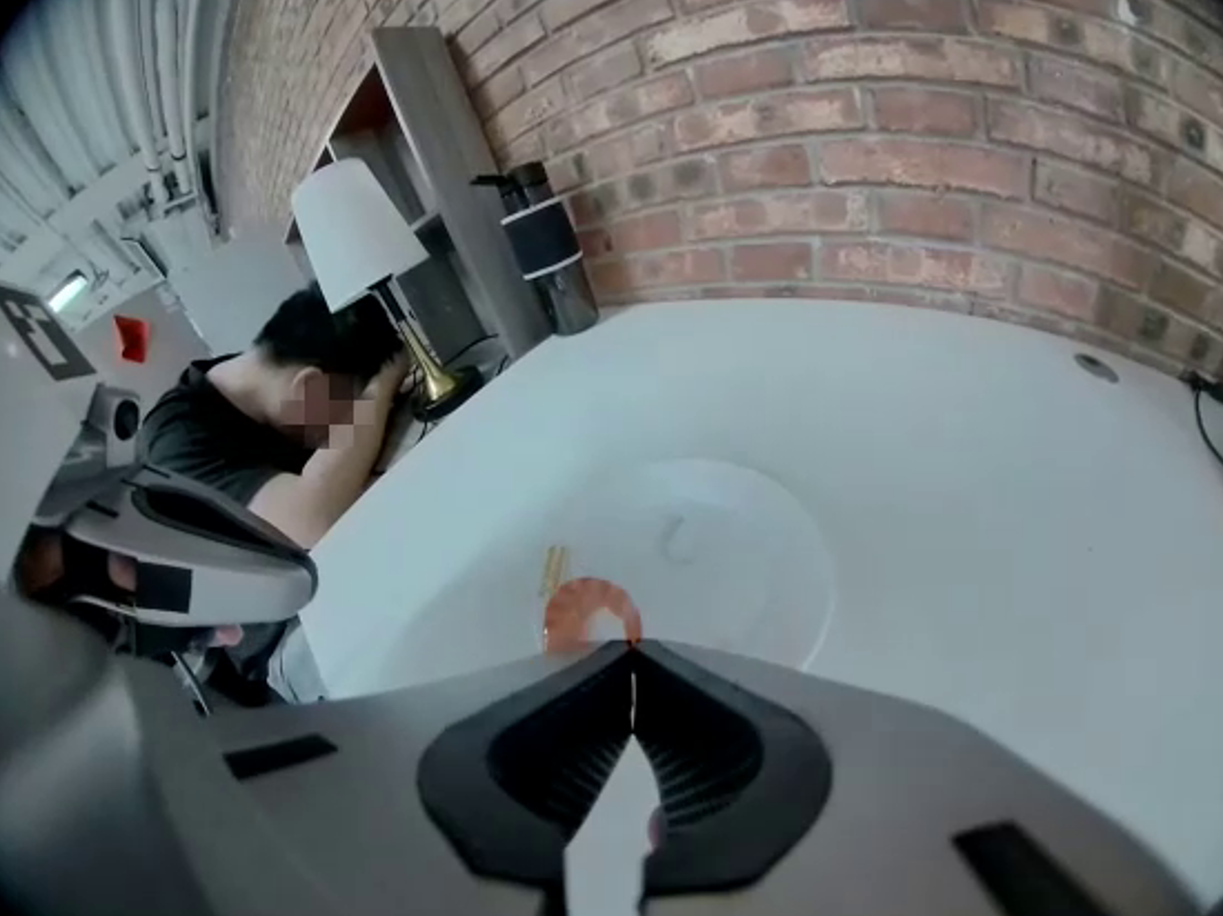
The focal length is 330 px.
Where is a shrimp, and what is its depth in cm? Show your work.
Pixel: (581, 599)
Edge pixels: (545, 614), (639, 614)
Size in the image = 639 - 545 = 94 px
True size ≈ 3.5 cm
Distance from the camera = focal length · true size / size in the image = 330 · 3.5 / 94 = 12.3 cm
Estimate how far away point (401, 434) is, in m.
0.460
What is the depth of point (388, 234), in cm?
31.0
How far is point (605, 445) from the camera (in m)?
0.259
